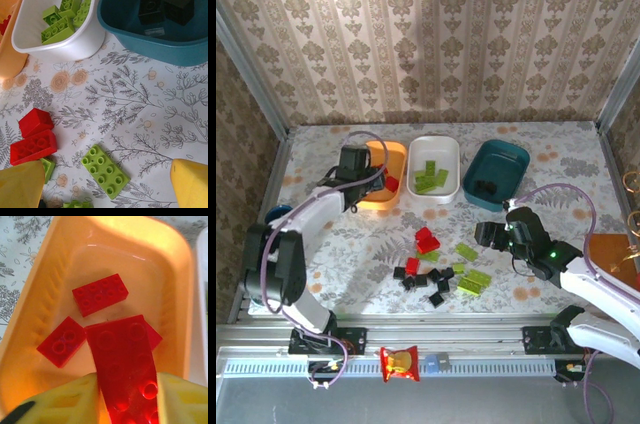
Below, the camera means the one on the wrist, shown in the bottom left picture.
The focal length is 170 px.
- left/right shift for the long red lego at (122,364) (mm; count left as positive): +3
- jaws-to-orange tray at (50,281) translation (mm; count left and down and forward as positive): (+87, -29, +120)
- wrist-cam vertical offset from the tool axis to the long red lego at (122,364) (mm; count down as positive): -14
